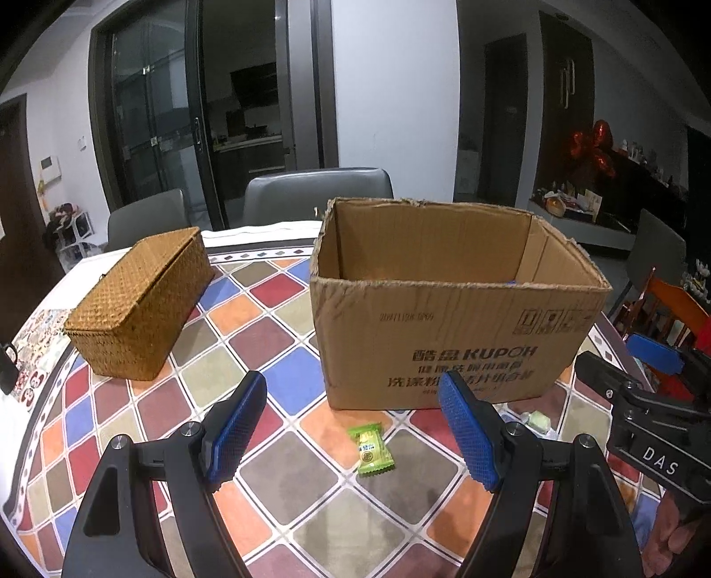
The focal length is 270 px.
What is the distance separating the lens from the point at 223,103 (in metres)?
2.562

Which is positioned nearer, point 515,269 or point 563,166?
point 515,269

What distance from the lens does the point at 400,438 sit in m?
0.221

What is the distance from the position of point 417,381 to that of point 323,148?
4.122 ft

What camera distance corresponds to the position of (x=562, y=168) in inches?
66.19

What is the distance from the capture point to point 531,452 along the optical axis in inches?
2.32

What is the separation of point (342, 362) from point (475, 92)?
3.692 metres

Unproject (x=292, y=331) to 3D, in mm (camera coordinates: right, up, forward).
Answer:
(-75, -36, 335)

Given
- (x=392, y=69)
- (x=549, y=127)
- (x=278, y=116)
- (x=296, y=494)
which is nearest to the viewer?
(x=296, y=494)

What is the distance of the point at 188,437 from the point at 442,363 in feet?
0.559

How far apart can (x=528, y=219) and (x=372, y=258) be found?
0.187m

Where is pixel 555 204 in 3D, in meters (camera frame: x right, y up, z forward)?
(1.603, 0.771, 1.616)

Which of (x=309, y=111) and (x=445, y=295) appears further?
(x=309, y=111)

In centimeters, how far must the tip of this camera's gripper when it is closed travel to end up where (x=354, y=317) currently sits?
4.2

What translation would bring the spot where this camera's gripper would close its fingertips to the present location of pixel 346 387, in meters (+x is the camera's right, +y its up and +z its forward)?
(-0.004, -0.034, 0.085)

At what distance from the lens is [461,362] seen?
7.43 inches

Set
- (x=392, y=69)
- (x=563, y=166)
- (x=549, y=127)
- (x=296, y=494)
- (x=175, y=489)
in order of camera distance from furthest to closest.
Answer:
1. (x=563, y=166)
2. (x=549, y=127)
3. (x=392, y=69)
4. (x=296, y=494)
5. (x=175, y=489)

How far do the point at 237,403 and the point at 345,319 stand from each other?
90mm

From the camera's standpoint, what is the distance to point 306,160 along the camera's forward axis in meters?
1.328

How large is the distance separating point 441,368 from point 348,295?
3.82 inches

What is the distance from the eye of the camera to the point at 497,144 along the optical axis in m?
2.421

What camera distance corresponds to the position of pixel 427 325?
0.165 meters

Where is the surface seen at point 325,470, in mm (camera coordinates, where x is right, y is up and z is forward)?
(-23, -142, 201)

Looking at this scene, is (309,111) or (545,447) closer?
(545,447)

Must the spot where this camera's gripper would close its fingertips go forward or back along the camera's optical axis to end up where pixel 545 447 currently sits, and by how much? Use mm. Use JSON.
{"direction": "back", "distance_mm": 70}

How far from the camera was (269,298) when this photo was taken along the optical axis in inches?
15.29

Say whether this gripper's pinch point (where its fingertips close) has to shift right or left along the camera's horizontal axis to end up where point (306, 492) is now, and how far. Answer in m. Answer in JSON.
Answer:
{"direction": "left", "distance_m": 0.037}
